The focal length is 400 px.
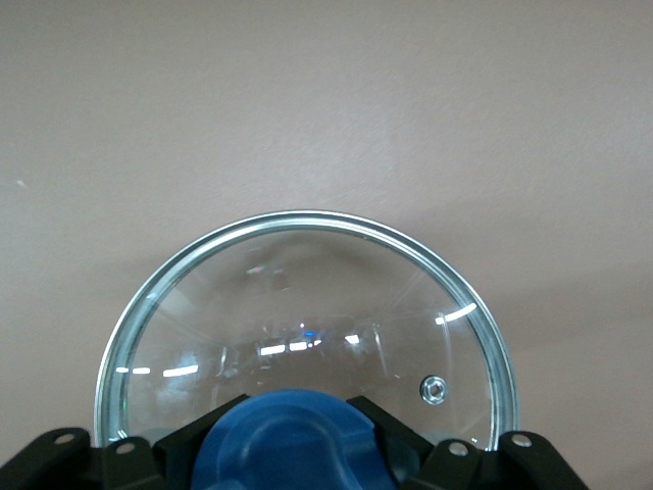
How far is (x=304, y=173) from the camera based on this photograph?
0.25 meters

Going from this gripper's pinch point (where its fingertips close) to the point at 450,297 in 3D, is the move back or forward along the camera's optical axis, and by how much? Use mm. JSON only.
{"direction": "forward", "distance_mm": 28}

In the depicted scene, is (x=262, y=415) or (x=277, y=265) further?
(x=277, y=265)

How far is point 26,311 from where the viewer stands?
249 mm

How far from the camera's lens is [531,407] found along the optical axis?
0.27 m

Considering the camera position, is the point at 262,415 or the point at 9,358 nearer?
the point at 262,415

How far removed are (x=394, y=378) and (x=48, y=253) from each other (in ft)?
0.74

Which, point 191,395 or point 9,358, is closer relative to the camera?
point 191,395

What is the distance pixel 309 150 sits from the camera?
0.25 metres

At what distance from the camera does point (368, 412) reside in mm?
129

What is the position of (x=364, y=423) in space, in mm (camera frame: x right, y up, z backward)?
(11, -53, -121)

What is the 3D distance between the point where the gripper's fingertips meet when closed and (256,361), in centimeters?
7.6

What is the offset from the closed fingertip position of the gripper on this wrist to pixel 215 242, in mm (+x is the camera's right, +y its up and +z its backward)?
(-42, 65, -17)

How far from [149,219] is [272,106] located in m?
0.10

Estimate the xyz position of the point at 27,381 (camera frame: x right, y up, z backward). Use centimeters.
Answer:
(-19.6, -8.5, -25.3)

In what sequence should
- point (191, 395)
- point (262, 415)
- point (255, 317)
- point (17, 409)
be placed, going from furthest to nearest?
point (17, 409)
point (255, 317)
point (191, 395)
point (262, 415)

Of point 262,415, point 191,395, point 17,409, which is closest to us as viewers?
point 262,415

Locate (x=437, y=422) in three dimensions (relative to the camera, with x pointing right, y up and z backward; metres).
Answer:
(0.059, -0.094, -0.214)

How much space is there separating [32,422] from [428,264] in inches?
10.68

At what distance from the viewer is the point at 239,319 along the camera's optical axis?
0.765 feet

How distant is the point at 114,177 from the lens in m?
0.24

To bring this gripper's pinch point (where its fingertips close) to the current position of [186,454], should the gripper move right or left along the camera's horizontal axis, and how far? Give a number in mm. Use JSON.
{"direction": "left", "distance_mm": 30}

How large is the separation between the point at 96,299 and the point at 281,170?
143 millimetres

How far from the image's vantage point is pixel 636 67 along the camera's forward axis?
0.813ft

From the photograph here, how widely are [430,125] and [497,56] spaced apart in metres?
0.06

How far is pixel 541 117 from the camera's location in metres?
0.25
